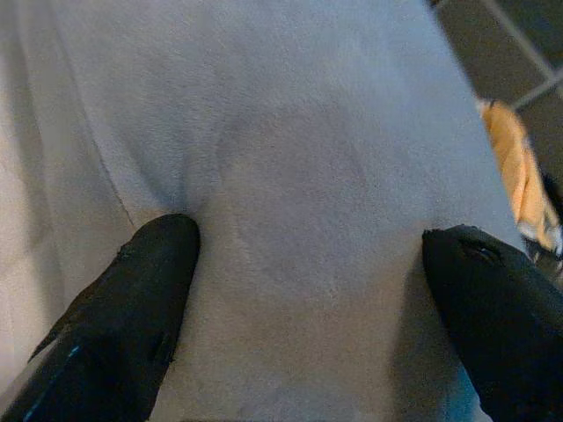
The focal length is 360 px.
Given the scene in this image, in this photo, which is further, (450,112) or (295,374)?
(450,112)

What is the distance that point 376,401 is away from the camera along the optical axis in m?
0.084

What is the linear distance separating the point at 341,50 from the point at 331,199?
45 mm

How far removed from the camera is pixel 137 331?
6.5 cm

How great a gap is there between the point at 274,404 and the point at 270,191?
0.165 feet

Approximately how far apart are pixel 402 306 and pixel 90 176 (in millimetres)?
96

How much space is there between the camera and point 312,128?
9.6 cm

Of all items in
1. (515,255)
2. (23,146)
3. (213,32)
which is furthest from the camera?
(23,146)

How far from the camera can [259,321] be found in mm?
85

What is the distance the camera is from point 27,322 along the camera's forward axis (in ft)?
0.466

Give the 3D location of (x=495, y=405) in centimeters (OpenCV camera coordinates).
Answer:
(4.2, 3.9, 7.2)

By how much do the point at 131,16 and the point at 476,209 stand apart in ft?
0.383

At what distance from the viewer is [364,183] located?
96 millimetres

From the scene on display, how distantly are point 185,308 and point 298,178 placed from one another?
0.043 m

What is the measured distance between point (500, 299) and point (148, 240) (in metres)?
0.077

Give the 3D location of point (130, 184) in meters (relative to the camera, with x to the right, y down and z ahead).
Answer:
(-0.043, -0.008, 0.101)

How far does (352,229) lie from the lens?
93mm

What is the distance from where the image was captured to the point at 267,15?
0.331 ft

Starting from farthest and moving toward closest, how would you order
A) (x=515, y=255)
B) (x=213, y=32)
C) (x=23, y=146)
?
1. (x=23, y=146)
2. (x=213, y=32)
3. (x=515, y=255)

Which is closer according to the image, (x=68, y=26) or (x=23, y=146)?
(x=68, y=26)

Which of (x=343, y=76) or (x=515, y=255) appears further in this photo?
(x=343, y=76)

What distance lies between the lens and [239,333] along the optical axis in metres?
0.085

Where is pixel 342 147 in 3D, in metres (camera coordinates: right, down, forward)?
(0.016, -0.017, 0.096)
